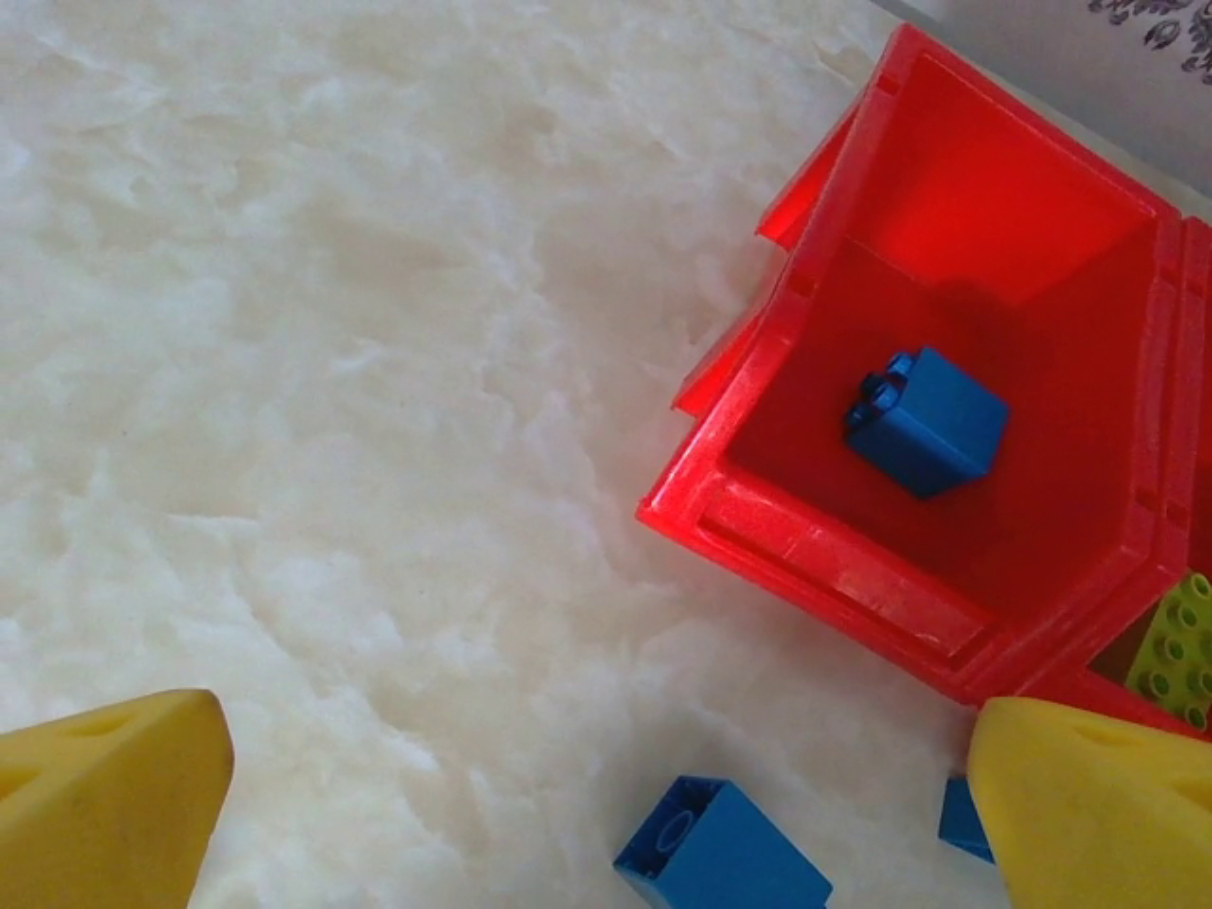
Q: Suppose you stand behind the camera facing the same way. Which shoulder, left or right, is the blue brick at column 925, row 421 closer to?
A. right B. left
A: A
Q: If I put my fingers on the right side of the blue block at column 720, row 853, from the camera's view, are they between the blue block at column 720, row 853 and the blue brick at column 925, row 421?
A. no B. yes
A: B
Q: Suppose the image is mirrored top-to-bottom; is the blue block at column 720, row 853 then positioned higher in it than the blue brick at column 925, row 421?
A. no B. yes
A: B
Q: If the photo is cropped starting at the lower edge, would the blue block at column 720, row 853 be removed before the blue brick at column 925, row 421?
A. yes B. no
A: A
